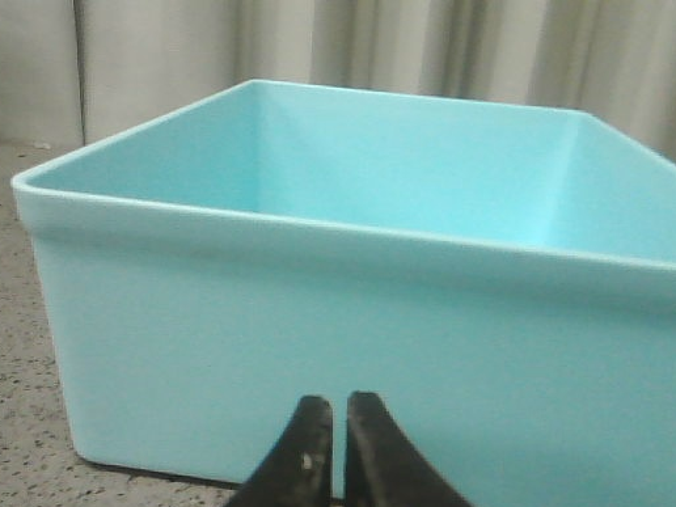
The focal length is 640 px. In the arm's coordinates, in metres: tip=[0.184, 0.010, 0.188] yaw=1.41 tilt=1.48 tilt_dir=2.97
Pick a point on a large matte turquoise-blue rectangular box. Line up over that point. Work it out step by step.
Large matte turquoise-blue rectangular box: pixel (507, 269)
Going straight down, the gripper lands: below the image
Error right in the image ~ 0.046 m
Error up in the image ~ 0.071 m
Image right, in the arm's axes = (cos(yaw), sin(yaw)) = (cos(1.41), sin(1.41)) = (0.160, 0.987)
Image up, in the arm's axes = (-sin(yaw), cos(yaw)) = (-0.987, 0.160)
Move = error right * image right + error up * image up = 0.046 * (0.160, 0.987) + 0.071 * (-0.987, 0.160) = (-0.063, 0.057) m
Target = tip + move = (0.184, 0.010) + (-0.063, 0.057) = (0.121, 0.067) m
Length of the move = sqrt((-0.063)**2 + 0.057**2) = 0.085 m
Lined up to begin with (within 0.02 m)? 0.085 >= 0.02, so no
